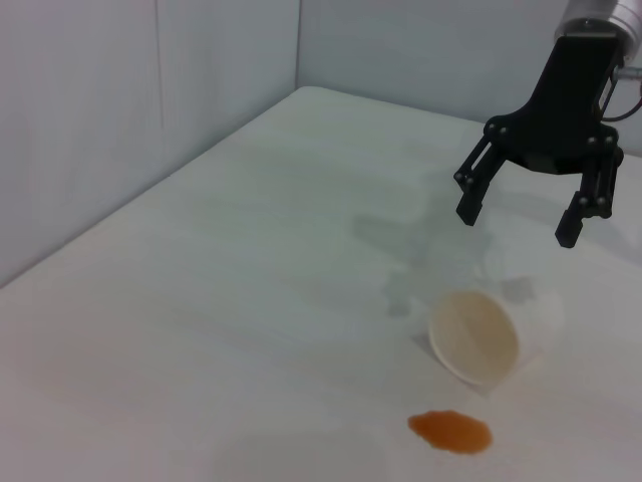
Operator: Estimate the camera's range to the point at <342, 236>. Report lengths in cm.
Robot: 59 centimetres
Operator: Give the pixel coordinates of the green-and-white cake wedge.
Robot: not in frame
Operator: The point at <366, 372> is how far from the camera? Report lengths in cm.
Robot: 44 centimetres
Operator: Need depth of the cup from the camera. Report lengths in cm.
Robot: 45 centimetres
